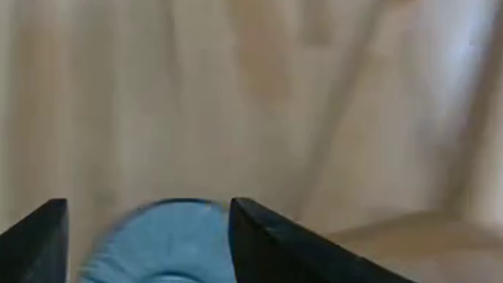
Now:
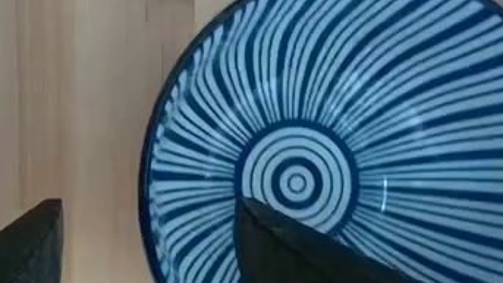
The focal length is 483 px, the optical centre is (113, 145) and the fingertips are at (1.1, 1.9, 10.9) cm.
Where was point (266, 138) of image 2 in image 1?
[155, 281]
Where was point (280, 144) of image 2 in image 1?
out of view
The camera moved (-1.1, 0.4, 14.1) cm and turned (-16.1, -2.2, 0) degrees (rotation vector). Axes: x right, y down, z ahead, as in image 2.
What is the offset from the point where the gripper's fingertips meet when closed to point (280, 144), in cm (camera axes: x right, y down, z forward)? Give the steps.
Same point in image 1: out of view, so can't triangulate
Estimated depth ~ 16.1 cm
Right of the camera = (x - centre x) * depth / focal length = (280 - 113) * 16.1 / 483 = 5.6 cm
Down from the camera = (y - centre y) * depth / focal length = (144 - 145) * 16.1 / 483 = 0.0 cm
Offset = (right, down, depth) - fingertips = (5.6, 0.0, 16.1) - (1.1, 1.9, 10.9) = (4.5, -1.9, 5.2) cm
Is that point where the fingertips would close? no
